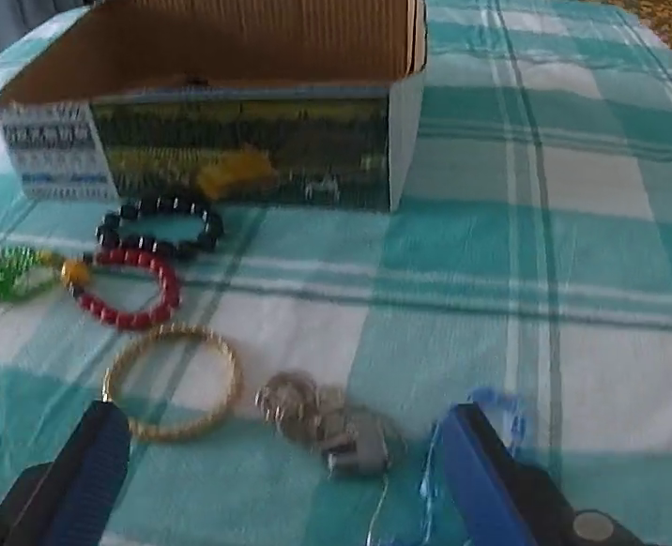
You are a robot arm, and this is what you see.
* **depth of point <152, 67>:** 0.51 metres.
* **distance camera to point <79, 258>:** 0.34 metres.
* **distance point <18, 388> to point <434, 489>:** 0.21 metres.
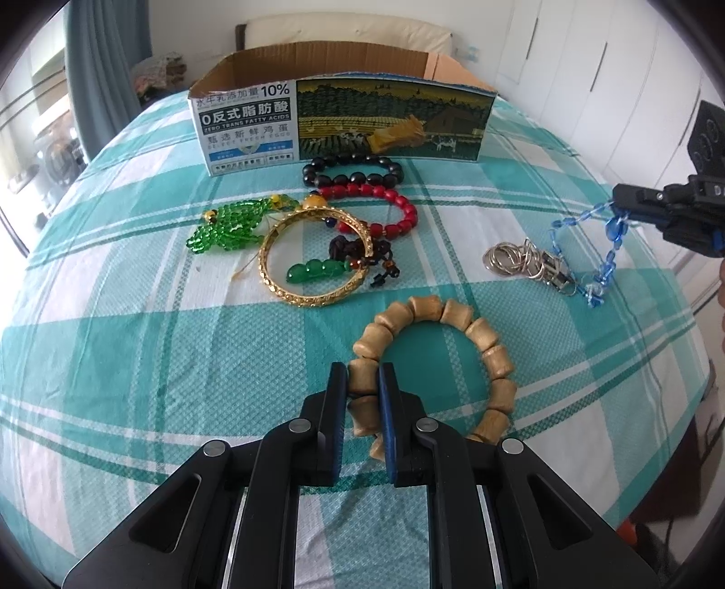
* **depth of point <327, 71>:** 0.29 metres.
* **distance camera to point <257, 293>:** 0.15 metres.
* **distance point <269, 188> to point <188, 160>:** 0.13 metres.
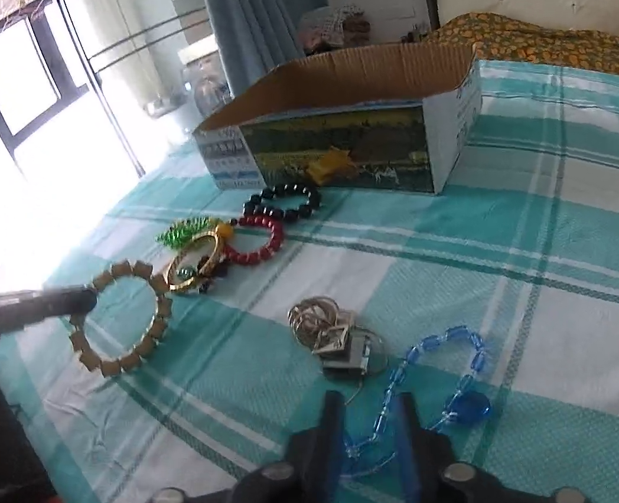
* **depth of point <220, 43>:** 1.69 metres.
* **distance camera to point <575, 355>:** 0.15 metres.
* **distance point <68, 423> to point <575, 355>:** 0.37 metres.
